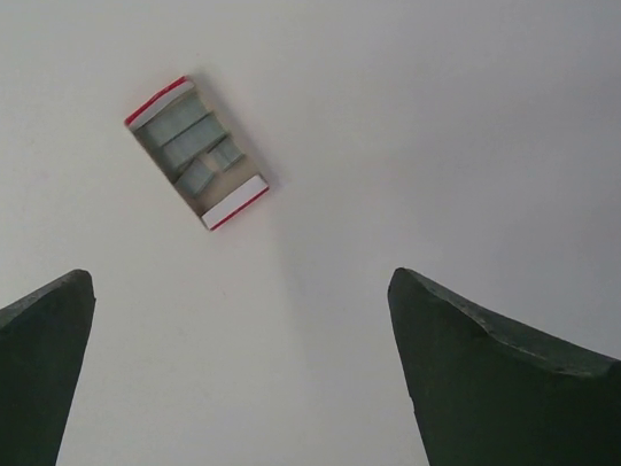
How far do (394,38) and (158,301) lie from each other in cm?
18.2

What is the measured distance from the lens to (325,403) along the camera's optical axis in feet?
0.964

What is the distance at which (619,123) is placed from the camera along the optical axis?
0.306 meters

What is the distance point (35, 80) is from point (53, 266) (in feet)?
0.296

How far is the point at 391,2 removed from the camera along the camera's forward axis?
0.825 feet

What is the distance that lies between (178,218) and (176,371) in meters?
0.085

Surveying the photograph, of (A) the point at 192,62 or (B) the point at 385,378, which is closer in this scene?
(A) the point at 192,62

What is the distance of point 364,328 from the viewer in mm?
289

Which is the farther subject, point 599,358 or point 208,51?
point 208,51

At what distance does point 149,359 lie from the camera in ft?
0.847

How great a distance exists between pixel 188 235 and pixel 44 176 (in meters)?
0.076

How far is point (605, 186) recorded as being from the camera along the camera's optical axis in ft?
1.029

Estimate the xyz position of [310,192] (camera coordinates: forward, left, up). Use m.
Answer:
(0.261, 0.001, 0.021)

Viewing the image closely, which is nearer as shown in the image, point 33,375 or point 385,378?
point 33,375

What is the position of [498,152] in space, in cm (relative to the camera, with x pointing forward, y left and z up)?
(28.8, -10.3, 4.5)

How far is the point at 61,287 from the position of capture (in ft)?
0.383

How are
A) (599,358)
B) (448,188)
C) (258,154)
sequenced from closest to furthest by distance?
(599,358) < (258,154) < (448,188)

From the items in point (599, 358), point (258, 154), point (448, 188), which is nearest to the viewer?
point (599, 358)

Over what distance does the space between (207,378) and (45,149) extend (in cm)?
14.7

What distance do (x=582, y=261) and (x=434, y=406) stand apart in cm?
24.3

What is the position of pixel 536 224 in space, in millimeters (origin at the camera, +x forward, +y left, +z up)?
(306, -130, 5)

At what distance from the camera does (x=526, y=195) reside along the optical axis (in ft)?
0.982

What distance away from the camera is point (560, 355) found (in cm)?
9.1
